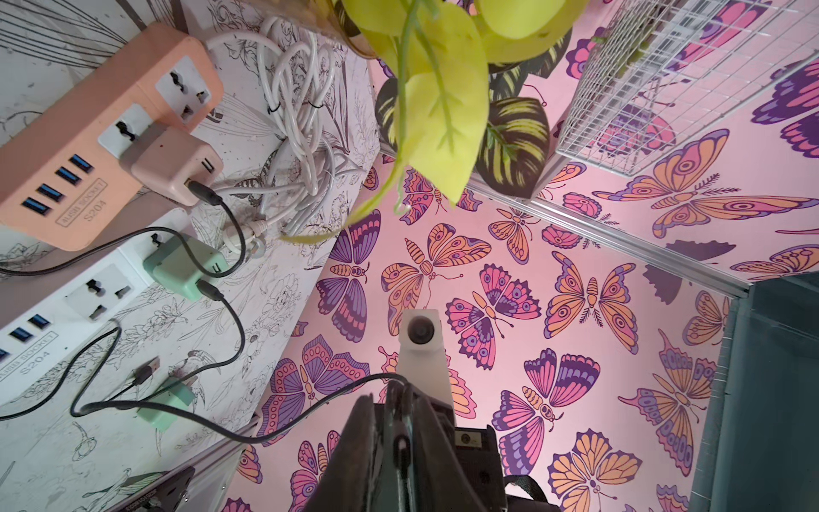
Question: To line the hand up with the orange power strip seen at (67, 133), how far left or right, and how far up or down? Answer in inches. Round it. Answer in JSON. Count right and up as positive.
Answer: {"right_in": -8, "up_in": 3}

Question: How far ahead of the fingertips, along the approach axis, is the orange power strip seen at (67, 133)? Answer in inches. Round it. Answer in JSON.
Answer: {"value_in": 5}

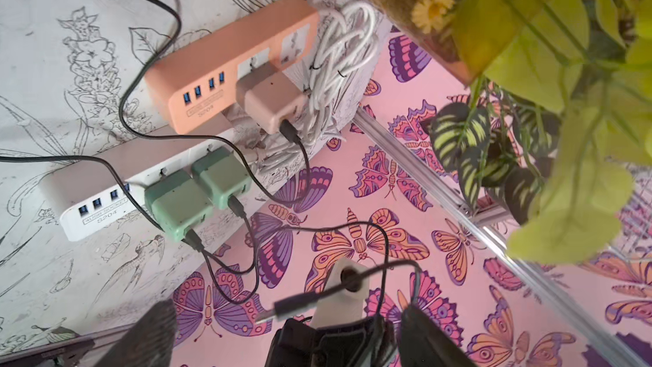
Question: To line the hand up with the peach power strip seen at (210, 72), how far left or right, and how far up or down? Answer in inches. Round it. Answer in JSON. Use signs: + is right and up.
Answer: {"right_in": -2, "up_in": 2}

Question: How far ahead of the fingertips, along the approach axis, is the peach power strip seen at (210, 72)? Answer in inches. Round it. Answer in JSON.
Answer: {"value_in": 6}

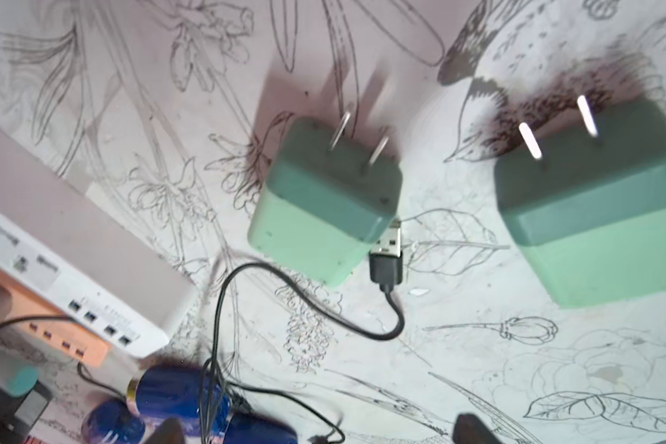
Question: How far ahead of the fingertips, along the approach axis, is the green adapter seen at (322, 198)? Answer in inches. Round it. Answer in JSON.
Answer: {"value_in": 2}

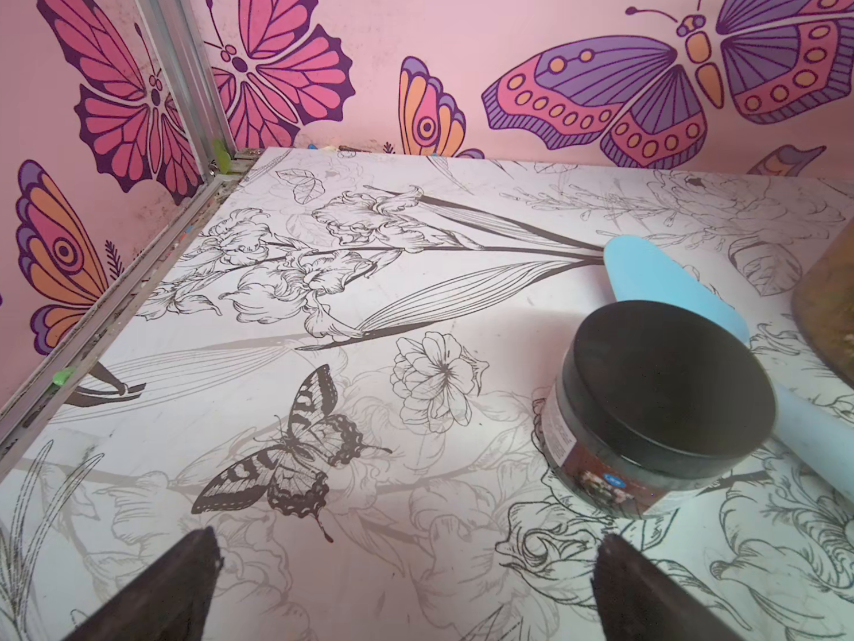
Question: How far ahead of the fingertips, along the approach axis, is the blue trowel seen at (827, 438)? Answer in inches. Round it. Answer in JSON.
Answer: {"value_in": 3}

